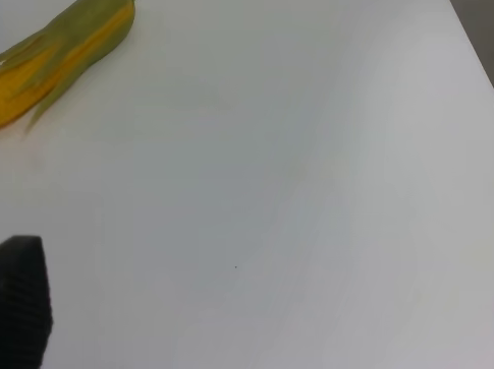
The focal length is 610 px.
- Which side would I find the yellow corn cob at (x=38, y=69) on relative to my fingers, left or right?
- Left, judging by the image.
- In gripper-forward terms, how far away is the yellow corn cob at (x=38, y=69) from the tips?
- Looks like 14.3in.
